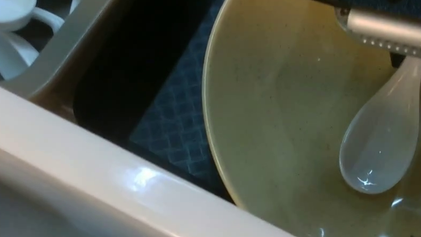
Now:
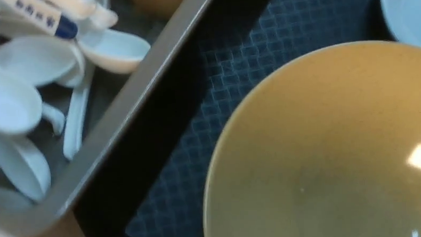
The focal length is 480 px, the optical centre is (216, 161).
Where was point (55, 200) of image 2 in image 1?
[39, 69]
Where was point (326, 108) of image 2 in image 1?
hidden
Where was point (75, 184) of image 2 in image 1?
[61, 53]
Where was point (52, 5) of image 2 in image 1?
out of view
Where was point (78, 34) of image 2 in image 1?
out of view
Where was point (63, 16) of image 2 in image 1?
out of view
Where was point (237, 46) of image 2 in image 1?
out of view
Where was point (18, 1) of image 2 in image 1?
out of view
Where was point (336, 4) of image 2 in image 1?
out of view
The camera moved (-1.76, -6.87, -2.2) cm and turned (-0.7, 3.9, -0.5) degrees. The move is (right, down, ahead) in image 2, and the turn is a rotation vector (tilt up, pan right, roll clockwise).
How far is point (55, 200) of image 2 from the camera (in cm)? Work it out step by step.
In image 1: (39, 69)
Lens distortion: small
Corrected for the turn = (39, 69) rotated by (0.7, -3.9, 0.5) degrees = (1, 58)
Disparity in y = 58 - 200 = -142 px
Pixels from centre = 58 - 161 = -103 px
Depth = (focal length × move down - pixels from centre × move ahead) / disparity = (480 × (-6.87) - (-103) × (-2.2)) / (-142) = (-3297.6 - 226.6) / (-142) = -3524.2 / (-142) = 24.8 cm
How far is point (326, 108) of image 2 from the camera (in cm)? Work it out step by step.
In image 1: hidden, so can't triangulate
Depth ≈ 31.8 cm
